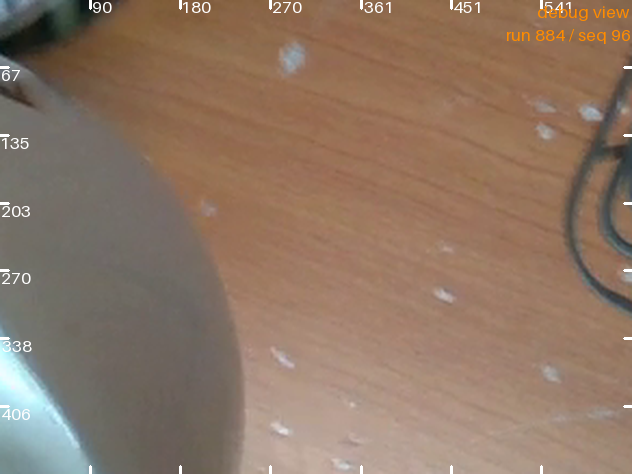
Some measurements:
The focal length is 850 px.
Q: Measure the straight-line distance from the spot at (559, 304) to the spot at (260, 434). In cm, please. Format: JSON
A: {"value_cm": 13.6}
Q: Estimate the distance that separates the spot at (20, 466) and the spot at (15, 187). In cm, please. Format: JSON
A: {"value_cm": 8.9}
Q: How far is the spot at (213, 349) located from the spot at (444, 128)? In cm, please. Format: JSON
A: {"value_cm": 22.1}
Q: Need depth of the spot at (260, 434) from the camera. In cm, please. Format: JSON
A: {"value_cm": 36.0}
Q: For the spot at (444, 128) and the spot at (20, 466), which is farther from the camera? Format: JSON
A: {"value": "spot at (444, 128)"}
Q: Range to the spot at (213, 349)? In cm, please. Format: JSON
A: {"value_cm": 11.6}
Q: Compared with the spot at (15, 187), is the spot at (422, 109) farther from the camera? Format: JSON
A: {"value": true}
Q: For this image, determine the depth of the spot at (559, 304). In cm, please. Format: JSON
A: {"value_cm": 31.5}
